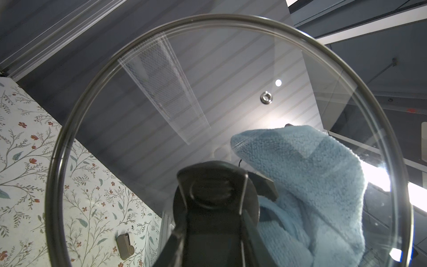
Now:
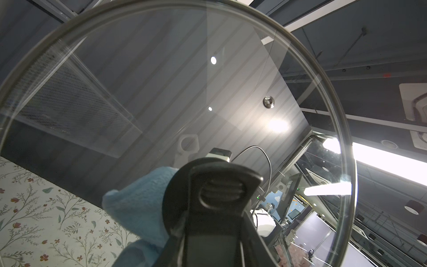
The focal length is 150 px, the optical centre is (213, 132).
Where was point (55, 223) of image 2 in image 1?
[67, 170]
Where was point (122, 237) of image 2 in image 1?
[124, 202]
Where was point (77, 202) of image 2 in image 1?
[89, 157]
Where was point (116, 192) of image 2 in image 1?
moved
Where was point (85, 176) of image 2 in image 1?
[100, 135]
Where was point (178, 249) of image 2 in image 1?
on the gripper
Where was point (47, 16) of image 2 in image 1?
out of view
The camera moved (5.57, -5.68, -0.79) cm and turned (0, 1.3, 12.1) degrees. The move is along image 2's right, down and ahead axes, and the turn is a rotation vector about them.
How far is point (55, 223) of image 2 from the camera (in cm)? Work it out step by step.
Same point in image 1: (67, 170)
Lens distortion: small, but non-square pixels can throw off triangulation
Estimated depth ≈ 43.9 cm
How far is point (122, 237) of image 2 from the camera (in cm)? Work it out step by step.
Same point in image 1: (124, 202)
Lens distortion: small, but non-square pixels can throw off triangulation
Estimated depth ≈ 56.7 cm
